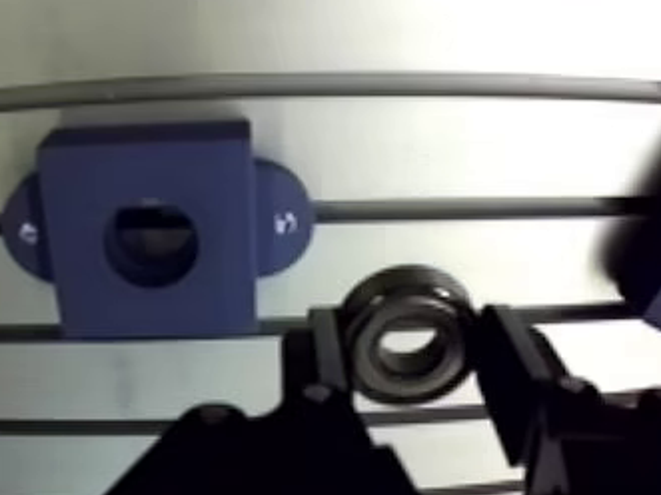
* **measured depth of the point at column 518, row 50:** 278 mm.
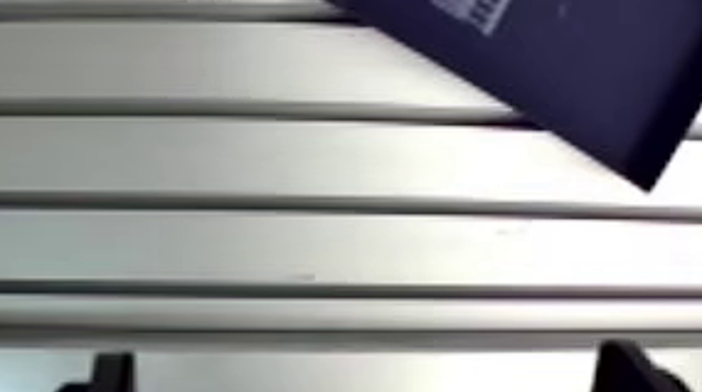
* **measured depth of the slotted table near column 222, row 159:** 485 mm.
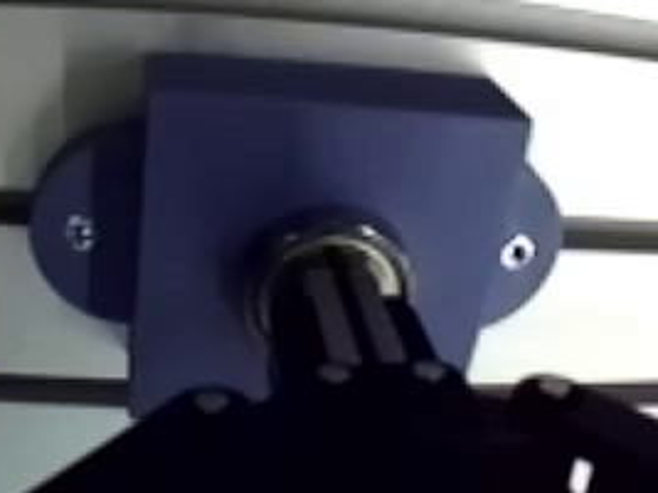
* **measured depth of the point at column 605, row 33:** 212 mm.
